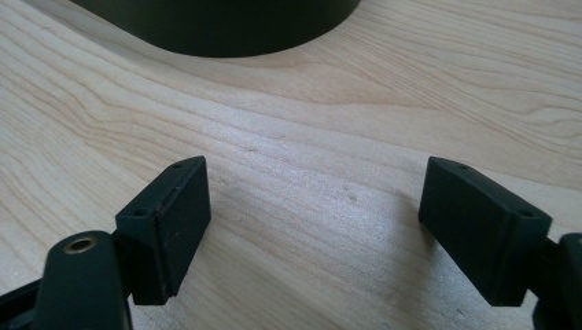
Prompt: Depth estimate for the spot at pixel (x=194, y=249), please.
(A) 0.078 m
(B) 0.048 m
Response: (A)

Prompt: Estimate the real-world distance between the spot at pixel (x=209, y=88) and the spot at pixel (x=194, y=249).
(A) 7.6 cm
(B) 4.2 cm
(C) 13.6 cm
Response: (A)

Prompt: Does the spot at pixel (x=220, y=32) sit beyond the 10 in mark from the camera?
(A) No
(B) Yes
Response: (A)

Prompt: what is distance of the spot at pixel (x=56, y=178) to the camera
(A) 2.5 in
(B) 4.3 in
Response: (B)

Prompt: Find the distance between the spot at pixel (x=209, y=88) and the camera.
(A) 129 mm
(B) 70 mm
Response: (A)

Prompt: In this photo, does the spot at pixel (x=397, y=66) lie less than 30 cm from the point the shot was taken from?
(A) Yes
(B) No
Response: (A)

